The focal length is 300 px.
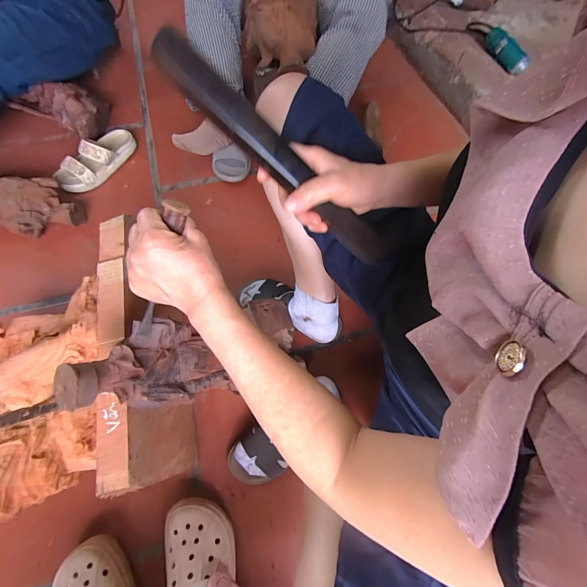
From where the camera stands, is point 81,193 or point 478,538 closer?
point 478,538

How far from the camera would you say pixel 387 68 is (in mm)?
1057

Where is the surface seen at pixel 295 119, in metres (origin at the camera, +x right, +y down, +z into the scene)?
(0.003, -0.221, 0.383)

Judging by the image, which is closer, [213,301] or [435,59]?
[213,301]

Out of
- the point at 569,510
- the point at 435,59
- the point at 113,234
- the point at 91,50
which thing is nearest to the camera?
the point at 569,510

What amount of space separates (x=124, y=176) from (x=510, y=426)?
3.092 feet

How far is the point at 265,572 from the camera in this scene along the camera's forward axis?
0.49 metres

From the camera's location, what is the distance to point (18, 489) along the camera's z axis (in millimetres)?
404

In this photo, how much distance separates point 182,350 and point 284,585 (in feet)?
1.38

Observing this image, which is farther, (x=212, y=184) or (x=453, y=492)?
(x=212, y=184)

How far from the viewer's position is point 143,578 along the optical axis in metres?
0.47

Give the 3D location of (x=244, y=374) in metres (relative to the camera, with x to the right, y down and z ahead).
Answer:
(-0.045, 0.075, 0.276)

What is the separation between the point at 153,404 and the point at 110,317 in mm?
149

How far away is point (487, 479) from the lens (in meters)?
0.14

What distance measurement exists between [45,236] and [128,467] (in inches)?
24.63

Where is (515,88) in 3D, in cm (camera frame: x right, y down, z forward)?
(11.9, -11.0, 16.1)

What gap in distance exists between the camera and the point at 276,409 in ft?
0.85

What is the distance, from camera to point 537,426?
0.431 feet

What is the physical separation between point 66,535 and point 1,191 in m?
0.70

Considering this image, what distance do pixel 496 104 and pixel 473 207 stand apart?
0.06 meters

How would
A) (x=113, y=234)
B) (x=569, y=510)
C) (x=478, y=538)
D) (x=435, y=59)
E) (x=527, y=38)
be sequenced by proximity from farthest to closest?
(x=527, y=38) > (x=435, y=59) > (x=113, y=234) > (x=478, y=538) > (x=569, y=510)

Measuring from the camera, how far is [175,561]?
45.4 cm

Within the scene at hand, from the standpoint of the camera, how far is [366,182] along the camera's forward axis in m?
0.30
